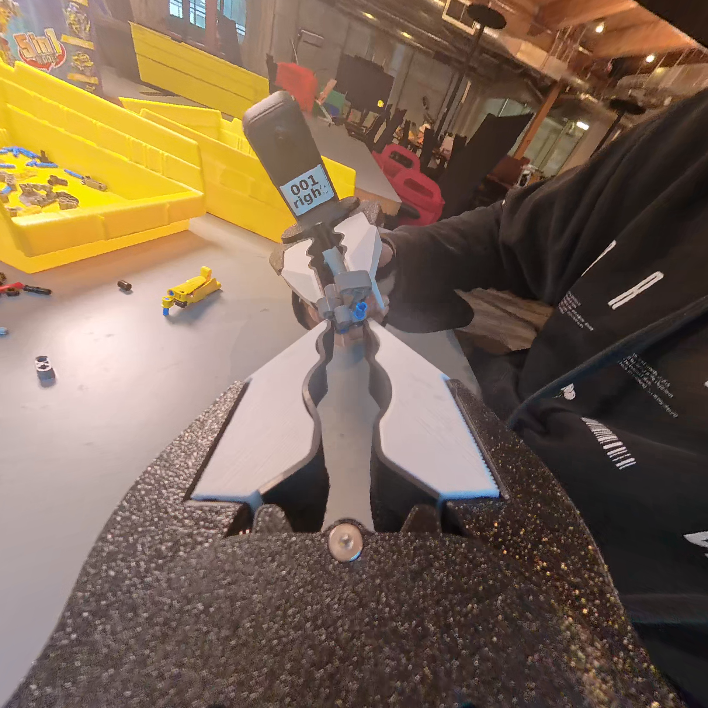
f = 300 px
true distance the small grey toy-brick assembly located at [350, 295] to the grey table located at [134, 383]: 0.179 m
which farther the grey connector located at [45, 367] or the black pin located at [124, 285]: The black pin
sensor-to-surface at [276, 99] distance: 0.209 m
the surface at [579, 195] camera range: 0.295 m
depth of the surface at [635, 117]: 4.218 m
